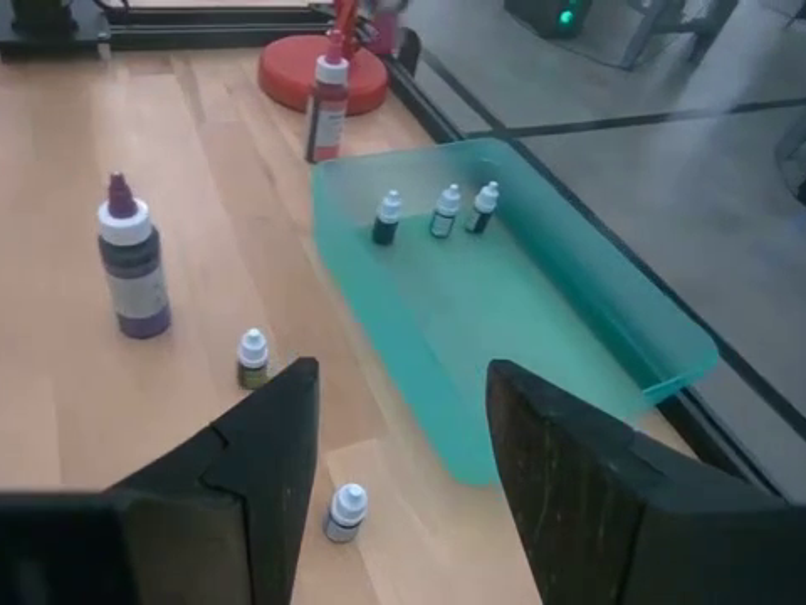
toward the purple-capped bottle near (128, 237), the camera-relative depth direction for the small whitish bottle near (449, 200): closer
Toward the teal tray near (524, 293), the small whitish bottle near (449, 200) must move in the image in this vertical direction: down.
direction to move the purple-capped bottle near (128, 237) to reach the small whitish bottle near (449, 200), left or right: right
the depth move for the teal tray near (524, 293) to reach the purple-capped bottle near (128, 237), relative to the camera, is closer
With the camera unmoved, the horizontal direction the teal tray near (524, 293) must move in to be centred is left.
